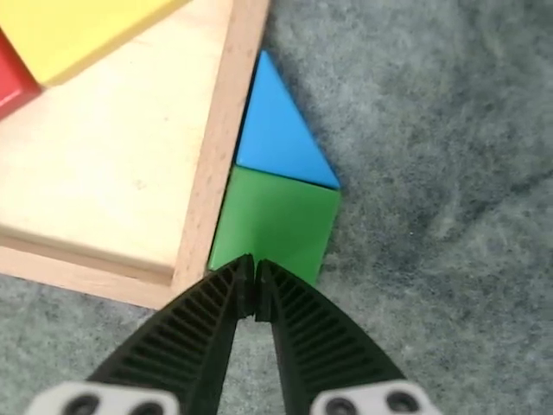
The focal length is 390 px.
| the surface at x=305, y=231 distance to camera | 0.13m |
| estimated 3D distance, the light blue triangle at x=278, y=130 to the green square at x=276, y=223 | 0.03m |
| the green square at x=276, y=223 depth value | 0.13m |
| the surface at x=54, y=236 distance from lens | 0.13m |
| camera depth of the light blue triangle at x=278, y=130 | 0.12m |
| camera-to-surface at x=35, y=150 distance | 0.13m |
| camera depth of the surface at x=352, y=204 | 0.13m |
